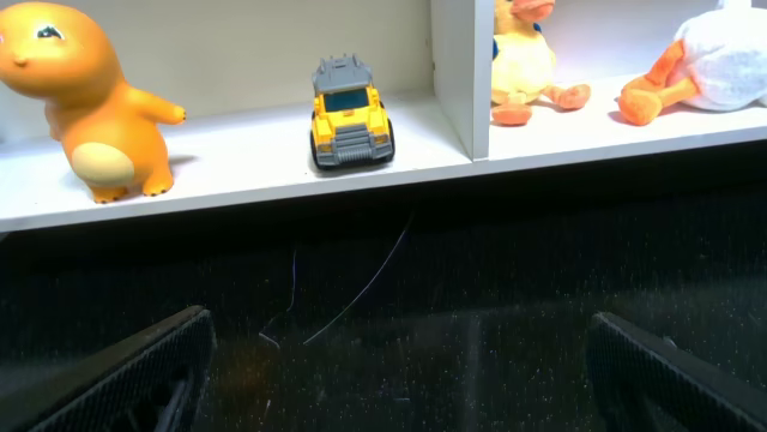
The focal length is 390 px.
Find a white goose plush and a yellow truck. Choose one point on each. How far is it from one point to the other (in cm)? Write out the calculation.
White goose plush: at (707, 73), depth ~ 28.5 cm
Yellow truck: at (352, 133), depth ~ 27.8 cm
Offset in the image plane ~ 26.7 cm
Depth offset = 28.5 - 27.8 = 0.7 cm
Straight-line distance = sqrt(offset in the image plane**2 + depth offset**2) = sqrt(26.7**2 + 0.7**2) = 26.7 cm
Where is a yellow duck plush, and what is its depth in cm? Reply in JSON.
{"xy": [525, 59], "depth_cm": 32.5}
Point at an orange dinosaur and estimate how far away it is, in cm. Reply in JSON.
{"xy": [60, 64], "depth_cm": 24.4}
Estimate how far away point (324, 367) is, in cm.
27.4
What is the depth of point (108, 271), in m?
0.396
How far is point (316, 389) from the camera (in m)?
0.260
